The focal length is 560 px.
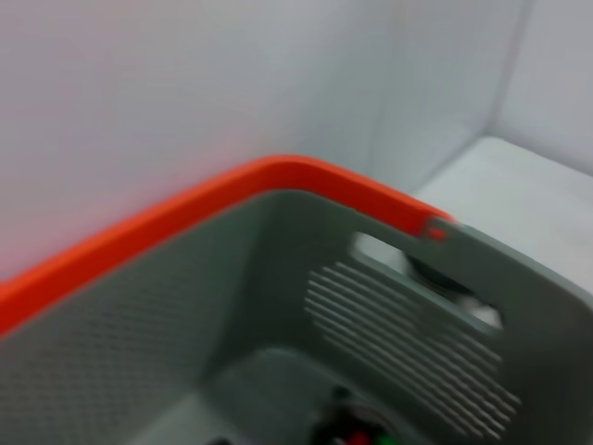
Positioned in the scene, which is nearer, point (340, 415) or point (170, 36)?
point (170, 36)

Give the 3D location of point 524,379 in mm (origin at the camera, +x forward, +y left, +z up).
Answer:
(362, -149, -97)

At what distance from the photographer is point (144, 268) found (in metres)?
0.347

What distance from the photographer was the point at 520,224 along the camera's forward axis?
0.687 m

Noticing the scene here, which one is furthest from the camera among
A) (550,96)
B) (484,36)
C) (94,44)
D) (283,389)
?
(550,96)

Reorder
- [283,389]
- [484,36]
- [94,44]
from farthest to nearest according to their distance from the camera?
[484,36] > [283,389] > [94,44]

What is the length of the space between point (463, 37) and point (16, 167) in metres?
0.509

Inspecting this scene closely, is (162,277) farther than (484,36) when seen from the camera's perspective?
No

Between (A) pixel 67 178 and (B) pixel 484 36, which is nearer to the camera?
(A) pixel 67 178

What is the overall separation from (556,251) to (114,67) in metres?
0.549

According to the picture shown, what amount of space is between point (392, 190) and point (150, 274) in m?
0.168

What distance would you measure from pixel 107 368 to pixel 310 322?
0.171m

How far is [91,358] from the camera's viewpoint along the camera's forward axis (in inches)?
13.70

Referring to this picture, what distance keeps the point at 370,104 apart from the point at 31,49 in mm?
330

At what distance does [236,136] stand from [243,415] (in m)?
0.218

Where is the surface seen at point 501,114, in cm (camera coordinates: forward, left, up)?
(85.2, -31.6, 16.8)

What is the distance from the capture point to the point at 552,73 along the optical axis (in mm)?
778

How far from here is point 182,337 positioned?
0.416 meters

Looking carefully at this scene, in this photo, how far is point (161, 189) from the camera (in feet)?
1.158

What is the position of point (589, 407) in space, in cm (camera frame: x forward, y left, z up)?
(28.8, -15.1, -9.2)

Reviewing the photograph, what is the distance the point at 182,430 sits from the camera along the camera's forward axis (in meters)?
0.430

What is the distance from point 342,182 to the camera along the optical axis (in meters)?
0.393

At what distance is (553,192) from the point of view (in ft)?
2.462
